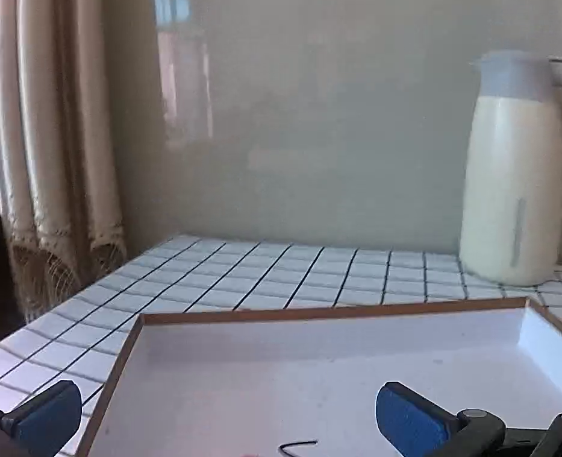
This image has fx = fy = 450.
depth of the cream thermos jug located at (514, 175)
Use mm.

460 mm

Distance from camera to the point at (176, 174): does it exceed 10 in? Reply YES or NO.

YES

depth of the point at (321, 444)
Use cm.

25.3 cm

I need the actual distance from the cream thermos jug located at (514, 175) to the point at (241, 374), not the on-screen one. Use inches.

14.5 in

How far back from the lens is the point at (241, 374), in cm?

32.6 cm

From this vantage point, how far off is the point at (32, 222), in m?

0.623 m

